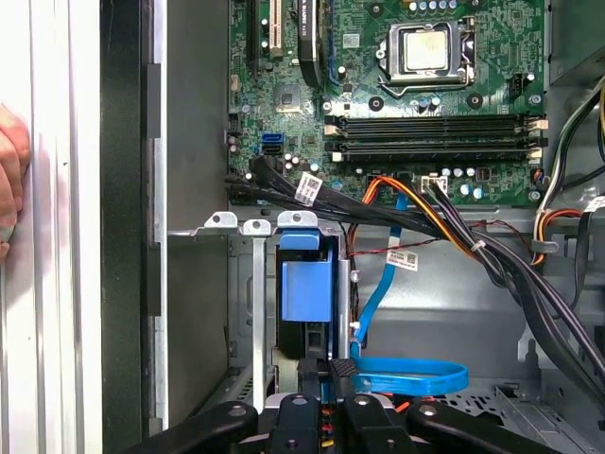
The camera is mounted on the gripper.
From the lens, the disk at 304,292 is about 164 millimetres away.
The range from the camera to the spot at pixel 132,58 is 154 millimetres.
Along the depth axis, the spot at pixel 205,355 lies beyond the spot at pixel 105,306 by 104 millimetres.
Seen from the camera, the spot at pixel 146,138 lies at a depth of 158 millimetres.
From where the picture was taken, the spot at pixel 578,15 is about 257 millimetres away.
